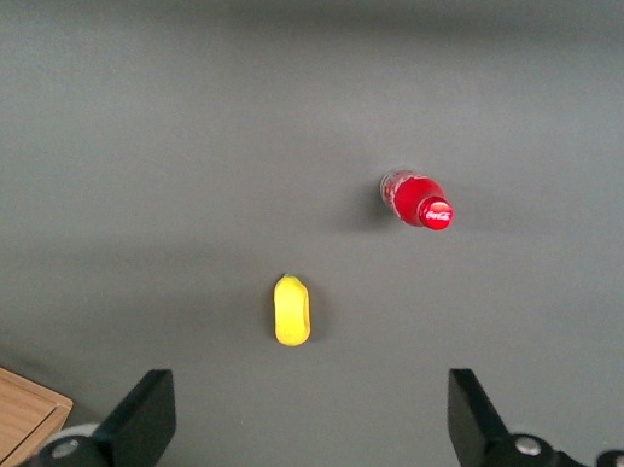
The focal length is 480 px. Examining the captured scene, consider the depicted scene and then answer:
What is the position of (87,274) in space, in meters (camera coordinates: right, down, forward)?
(-0.278, 0.050, 0.616)

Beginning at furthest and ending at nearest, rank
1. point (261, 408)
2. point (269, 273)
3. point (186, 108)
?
point (261, 408) > point (269, 273) > point (186, 108)

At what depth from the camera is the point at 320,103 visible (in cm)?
56.9

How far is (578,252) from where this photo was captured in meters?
0.608

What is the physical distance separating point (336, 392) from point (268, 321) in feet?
0.447

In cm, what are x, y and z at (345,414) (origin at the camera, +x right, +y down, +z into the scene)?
(4.7, 24.6, 66.2)

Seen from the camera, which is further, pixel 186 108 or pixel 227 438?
pixel 227 438

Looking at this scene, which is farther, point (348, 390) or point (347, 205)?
point (348, 390)

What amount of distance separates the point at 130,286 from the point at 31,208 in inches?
5.82

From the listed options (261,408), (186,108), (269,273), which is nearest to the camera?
(186,108)

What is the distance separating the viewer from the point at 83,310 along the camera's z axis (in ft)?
2.060

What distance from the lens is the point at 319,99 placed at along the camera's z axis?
1.863 feet

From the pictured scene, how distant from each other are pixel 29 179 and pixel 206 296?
250 mm

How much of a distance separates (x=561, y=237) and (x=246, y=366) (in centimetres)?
44.3

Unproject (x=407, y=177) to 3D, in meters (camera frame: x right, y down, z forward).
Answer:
(0.102, -0.060, 0.508)

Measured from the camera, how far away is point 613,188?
59.1 cm

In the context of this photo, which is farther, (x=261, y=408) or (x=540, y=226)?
(x=261, y=408)

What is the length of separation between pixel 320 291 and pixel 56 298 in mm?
330

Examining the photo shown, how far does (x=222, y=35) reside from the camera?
552 mm

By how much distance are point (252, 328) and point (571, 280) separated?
0.422 m

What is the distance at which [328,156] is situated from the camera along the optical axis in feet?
1.906

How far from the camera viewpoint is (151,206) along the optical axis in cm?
59.6

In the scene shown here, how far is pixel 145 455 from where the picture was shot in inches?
5.09
